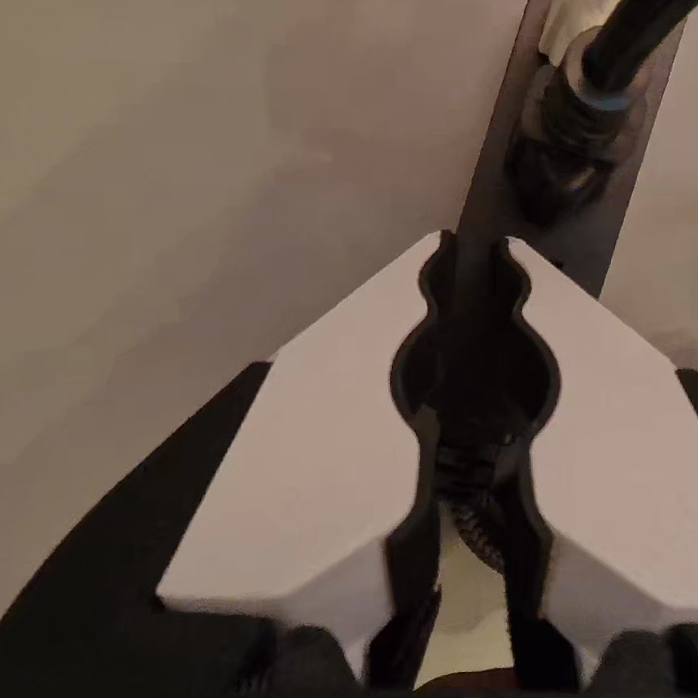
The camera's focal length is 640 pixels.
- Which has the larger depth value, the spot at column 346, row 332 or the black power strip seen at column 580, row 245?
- The black power strip seen at column 580, row 245.
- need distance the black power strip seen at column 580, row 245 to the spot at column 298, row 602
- Approx. 11.3 centimeters.
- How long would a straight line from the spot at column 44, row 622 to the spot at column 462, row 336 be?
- Approx. 11.0 centimeters.
